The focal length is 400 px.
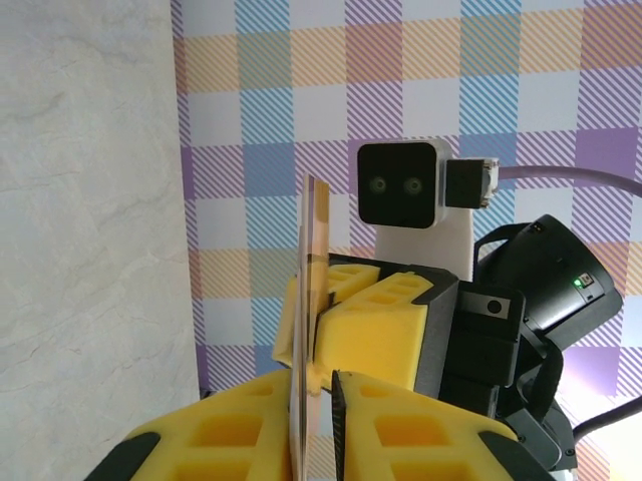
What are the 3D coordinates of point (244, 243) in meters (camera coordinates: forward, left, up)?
(0.685, 0.123, -0.002)

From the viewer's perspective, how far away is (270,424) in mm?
67

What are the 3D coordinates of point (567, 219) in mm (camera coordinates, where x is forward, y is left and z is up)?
(637, -411, 36)

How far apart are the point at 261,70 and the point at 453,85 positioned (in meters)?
0.31

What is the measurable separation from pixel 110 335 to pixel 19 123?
221 millimetres

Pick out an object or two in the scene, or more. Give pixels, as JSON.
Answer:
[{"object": "tan-yellow credit card", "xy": [316, 230]}]

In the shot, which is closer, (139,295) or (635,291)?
(139,295)

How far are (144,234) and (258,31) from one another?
0.38 m

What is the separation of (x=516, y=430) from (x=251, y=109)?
0.58 m

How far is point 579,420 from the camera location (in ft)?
2.26

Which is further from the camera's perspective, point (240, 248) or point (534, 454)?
point (240, 248)

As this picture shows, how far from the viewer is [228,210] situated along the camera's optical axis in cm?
67.8

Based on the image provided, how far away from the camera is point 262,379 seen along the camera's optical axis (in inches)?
3.23

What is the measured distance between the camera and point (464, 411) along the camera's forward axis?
2.70 inches

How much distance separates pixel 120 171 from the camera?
0.44m

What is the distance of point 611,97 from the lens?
0.61 m

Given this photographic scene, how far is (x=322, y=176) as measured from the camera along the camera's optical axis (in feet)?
2.16

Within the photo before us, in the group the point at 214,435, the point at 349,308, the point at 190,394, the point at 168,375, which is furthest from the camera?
the point at 190,394
